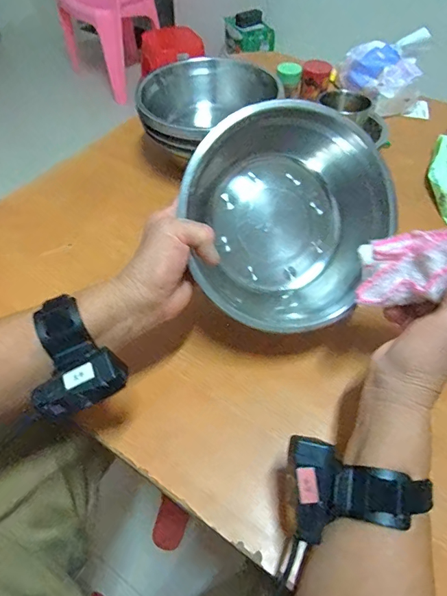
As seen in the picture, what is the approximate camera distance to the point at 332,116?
38.0 cm

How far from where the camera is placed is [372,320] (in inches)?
18.32

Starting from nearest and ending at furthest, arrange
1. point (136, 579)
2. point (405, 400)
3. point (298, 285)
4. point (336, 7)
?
point (405, 400) < point (298, 285) < point (136, 579) < point (336, 7)

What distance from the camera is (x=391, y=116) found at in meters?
0.752

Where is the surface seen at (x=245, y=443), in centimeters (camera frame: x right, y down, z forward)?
(2.1, 14.5, 40.2)

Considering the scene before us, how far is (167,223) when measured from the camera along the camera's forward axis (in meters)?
0.337

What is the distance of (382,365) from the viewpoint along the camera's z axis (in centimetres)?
32.2

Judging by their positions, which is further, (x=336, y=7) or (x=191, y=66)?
(x=336, y=7)

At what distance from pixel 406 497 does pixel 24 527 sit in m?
0.390

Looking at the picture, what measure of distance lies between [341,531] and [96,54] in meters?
2.486

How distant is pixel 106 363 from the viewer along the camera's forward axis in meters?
0.308

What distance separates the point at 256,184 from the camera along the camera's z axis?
1.416 feet

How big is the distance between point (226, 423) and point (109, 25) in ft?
7.330

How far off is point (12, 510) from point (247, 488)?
26.1 centimetres

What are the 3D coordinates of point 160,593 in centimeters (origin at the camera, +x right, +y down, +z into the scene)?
(-13.6, 64.0, 87.4)

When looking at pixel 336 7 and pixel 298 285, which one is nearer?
pixel 298 285

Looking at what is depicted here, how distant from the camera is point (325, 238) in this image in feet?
1.470

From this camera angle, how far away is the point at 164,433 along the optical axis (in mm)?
406

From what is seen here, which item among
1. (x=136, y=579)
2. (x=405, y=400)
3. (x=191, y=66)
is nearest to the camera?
(x=405, y=400)

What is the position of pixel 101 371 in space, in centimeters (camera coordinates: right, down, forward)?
(-9.2, 5.6, 30.6)

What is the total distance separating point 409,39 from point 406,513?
744mm

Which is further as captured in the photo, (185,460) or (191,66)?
(191,66)

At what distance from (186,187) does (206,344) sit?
7.09 inches
